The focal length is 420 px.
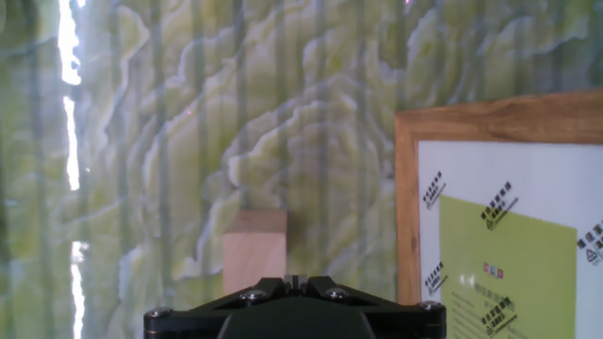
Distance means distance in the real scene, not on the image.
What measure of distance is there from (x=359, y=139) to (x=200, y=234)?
0.188 metres

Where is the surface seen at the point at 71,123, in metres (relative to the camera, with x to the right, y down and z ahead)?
(-0.228, -0.041, 0.418)

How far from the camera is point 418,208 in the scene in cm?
40.9

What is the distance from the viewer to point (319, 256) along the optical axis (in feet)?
1.441

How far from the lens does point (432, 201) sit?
38.5cm

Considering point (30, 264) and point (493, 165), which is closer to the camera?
point (493, 165)

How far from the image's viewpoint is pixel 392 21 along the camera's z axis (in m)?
0.422

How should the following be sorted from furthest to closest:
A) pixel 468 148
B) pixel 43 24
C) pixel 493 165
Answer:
pixel 43 24 → pixel 468 148 → pixel 493 165

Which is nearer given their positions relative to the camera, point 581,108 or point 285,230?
point 581,108

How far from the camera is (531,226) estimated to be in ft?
0.892

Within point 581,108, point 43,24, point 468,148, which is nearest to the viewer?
point 581,108

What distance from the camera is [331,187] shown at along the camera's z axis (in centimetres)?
43.4

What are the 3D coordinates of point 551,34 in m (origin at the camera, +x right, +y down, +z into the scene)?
(0.248, -0.132, 0.429)

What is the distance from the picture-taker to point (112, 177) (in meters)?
0.424

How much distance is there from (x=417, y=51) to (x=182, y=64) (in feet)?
0.766

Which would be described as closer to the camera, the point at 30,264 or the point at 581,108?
the point at 581,108

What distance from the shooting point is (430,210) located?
15.40 inches

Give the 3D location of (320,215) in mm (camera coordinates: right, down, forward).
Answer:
(17, 51, 436)

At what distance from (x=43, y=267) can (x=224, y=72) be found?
26.7 cm

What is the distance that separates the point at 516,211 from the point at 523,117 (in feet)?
0.208

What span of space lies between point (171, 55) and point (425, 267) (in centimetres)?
32.0

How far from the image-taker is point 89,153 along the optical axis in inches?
16.59

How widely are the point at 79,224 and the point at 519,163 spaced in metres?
0.398
